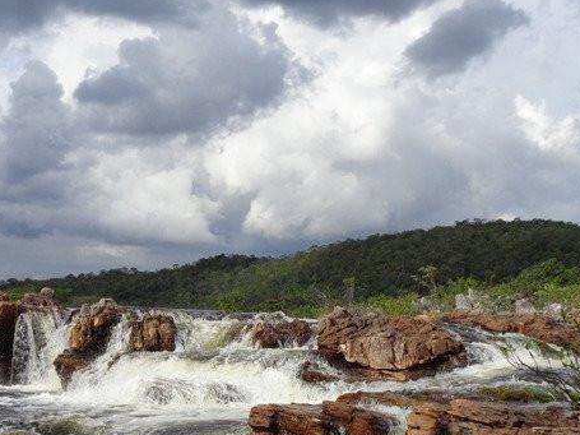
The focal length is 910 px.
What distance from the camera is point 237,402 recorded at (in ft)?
91.6

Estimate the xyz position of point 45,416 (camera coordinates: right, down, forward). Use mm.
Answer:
(-7012, 5713, 25564)

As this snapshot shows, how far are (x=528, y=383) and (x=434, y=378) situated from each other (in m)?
3.84

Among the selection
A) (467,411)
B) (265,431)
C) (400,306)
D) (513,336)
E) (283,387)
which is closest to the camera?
(467,411)

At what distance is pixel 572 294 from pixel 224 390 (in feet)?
120

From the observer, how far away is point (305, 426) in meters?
19.2

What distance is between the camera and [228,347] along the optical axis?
36030 millimetres

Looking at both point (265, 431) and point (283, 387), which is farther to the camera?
point (283, 387)

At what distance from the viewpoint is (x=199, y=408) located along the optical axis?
26968 millimetres

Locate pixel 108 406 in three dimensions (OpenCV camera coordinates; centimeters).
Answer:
(-567, 592, 2808)

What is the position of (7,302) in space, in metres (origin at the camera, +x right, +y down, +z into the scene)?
(-12.74, 3.87, 40.04)

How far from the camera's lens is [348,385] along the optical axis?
28.6 metres

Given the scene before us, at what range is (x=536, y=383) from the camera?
27271 mm

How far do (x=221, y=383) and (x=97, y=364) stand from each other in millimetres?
8551

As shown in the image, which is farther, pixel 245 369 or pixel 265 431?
pixel 245 369

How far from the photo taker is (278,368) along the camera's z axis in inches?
1212

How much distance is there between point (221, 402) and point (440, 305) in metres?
34.9

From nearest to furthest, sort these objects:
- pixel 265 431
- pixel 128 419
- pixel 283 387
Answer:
1. pixel 265 431
2. pixel 128 419
3. pixel 283 387

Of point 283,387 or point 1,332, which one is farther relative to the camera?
point 1,332

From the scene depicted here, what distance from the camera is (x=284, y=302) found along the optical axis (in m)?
78.7

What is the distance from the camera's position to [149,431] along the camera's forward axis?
22298 mm

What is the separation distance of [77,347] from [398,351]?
13.5 meters

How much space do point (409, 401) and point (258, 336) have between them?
585 inches
